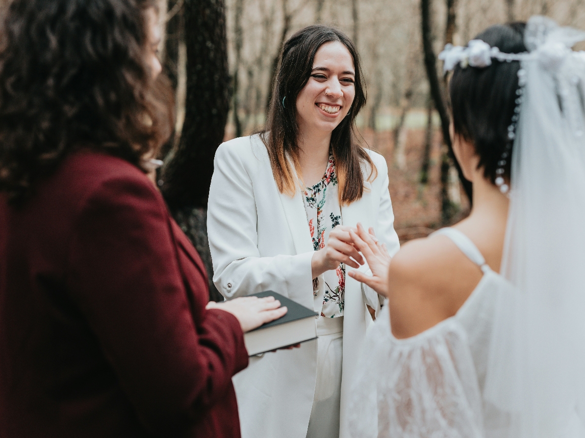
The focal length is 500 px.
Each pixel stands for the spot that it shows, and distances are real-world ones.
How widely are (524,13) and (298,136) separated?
17.3m

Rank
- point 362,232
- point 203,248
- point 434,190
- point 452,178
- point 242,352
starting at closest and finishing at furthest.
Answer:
point 242,352, point 362,232, point 203,248, point 452,178, point 434,190

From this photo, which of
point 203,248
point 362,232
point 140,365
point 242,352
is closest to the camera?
point 140,365

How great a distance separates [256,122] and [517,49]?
16212 millimetres

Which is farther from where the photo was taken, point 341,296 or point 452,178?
point 452,178

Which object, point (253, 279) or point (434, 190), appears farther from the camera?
point (434, 190)

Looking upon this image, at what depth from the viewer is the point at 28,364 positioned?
44.7 inches

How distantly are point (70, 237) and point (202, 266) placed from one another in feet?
1.29

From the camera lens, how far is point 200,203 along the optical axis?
4724 mm

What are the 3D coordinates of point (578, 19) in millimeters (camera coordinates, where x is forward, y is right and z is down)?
(20496, 11755, -8221)

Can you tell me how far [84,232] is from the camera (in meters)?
1.02

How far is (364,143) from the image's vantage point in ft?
9.34

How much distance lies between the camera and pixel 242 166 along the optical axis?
7.75 ft

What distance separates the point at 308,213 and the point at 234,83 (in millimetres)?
10356

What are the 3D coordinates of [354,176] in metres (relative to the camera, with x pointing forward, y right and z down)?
(2.49, 0.31, -0.21)

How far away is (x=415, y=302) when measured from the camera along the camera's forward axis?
1.36 metres

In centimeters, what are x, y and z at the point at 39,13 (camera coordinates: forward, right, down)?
(108, -54, -44)

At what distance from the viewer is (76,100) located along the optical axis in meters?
1.10

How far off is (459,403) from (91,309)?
3.19ft

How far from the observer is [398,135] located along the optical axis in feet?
63.6

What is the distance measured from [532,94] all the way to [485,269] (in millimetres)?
475

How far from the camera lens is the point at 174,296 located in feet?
3.56

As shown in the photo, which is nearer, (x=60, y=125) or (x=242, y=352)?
(x=60, y=125)
